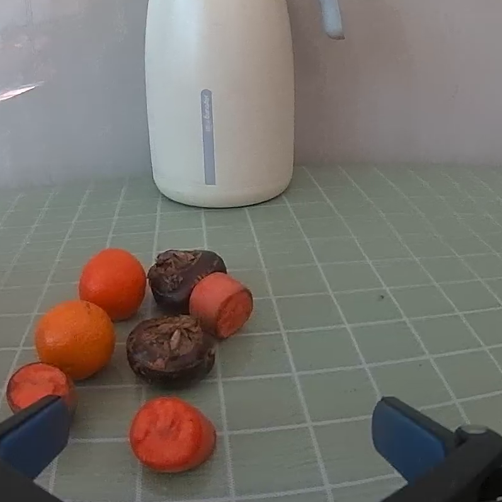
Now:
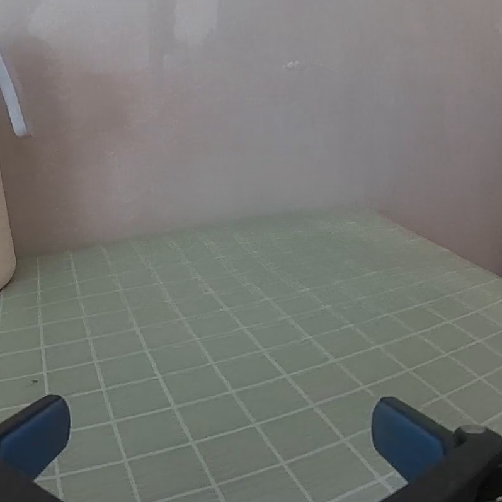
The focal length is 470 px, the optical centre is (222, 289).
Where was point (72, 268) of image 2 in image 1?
[352, 183]
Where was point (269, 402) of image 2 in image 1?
out of view
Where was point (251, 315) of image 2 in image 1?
out of view
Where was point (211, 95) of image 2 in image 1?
[482, 36]
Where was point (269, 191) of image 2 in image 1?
out of view
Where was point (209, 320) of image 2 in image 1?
out of view
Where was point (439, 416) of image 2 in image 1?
out of view
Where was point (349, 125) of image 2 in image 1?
out of view
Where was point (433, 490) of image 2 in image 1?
on the gripper
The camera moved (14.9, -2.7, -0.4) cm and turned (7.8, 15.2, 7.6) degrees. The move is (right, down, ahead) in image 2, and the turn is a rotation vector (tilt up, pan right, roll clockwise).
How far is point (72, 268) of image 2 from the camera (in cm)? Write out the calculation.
Match in image 1: (352, 183)
Lens distortion: too large to triangulate
Depth by eye ≈ 46.2 cm
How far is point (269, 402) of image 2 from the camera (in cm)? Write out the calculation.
Match in image 1: out of view, so can't triangulate
Depth by eye ≈ 27.0 cm
